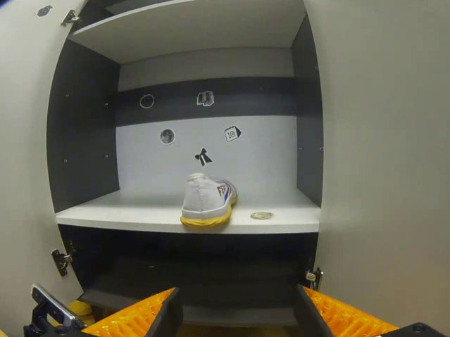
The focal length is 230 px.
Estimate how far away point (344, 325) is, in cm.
8.7
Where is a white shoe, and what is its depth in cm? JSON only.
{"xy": [210, 196], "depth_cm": 27.2}
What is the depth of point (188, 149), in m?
0.55
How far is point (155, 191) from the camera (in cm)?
56.4
